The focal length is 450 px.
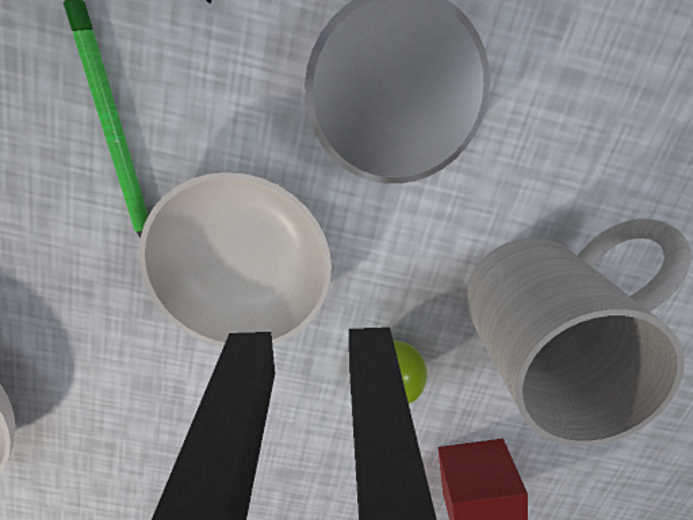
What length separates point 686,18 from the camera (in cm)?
22.5

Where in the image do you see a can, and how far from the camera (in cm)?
(397,87), 20.4 cm

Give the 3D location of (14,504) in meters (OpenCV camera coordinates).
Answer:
(-0.255, 0.187, 0.347)

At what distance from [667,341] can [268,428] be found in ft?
0.81

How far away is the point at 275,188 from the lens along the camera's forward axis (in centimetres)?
22.9

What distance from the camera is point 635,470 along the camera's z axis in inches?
13.40

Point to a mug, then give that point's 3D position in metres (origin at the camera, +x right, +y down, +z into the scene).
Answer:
(590, 358), at (0.137, 0.055, 0.254)

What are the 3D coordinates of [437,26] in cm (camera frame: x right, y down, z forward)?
(3.9, -10.0, 19.4)

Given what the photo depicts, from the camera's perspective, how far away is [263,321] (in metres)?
0.27

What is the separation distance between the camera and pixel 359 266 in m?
0.28

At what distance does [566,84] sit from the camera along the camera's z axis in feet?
0.78

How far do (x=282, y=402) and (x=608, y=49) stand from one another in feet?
0.93

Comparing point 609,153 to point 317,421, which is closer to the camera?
point 609,153

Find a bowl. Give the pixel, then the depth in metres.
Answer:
(234, 257), 0.267 metres

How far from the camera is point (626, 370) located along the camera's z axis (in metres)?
0.23

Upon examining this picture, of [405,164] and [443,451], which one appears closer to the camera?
[405,164]

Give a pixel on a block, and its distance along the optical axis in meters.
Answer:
[482,482], 0.296 meters

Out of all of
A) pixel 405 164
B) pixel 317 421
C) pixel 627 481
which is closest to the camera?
pixel 405 164

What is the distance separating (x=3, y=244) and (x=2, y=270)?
0.02 metres

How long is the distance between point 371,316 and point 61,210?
0.631 feet

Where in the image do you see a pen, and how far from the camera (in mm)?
(107, 110), 231 mm

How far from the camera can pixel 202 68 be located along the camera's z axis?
23.2 cm
